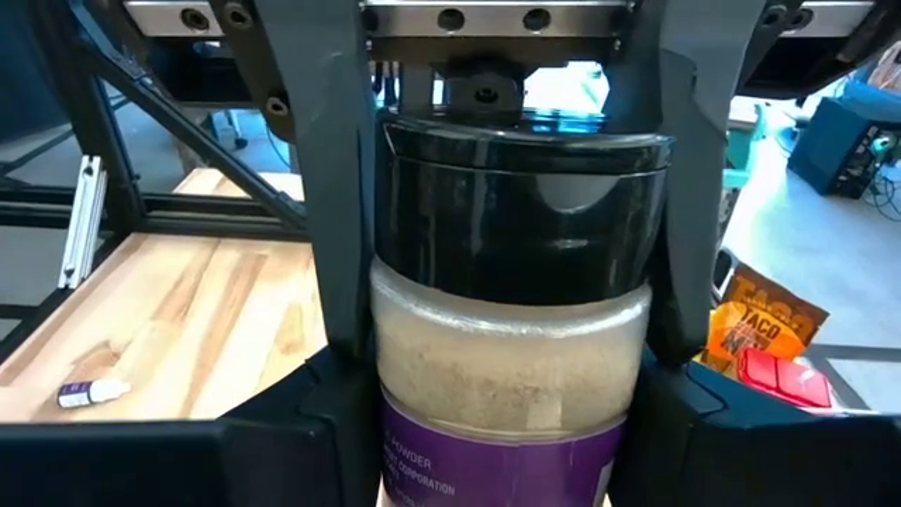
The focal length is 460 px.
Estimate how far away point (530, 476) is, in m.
0.07
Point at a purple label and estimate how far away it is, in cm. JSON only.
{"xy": [494, 458], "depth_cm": 6.5}
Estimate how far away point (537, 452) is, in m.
0.07
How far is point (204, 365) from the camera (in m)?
0.44
